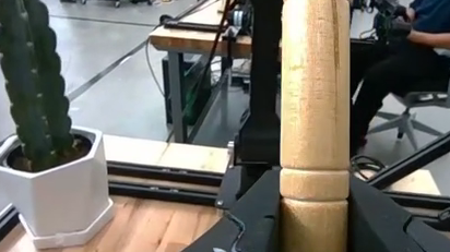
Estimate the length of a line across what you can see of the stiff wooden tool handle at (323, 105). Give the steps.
Physical size ≈ 1.8 cm
Edges: (282, 105), (348, 105)
Apparent size = 348 - 282 = 66 px
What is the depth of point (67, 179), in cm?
47.4
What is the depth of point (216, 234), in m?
0.068
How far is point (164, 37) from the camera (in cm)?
155.1
